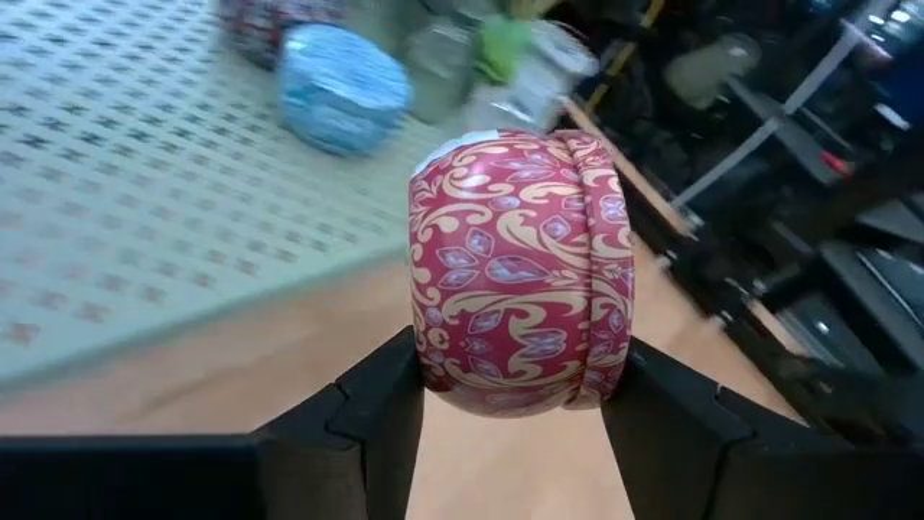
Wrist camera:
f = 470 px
Let me know the length of the pink patterned candle holder. (in mm) Roughly is fine.
Answer: approx. 56 mm
For a 56 mm opening, is the pink patterned candle holder narrow enough?
Answer: yep
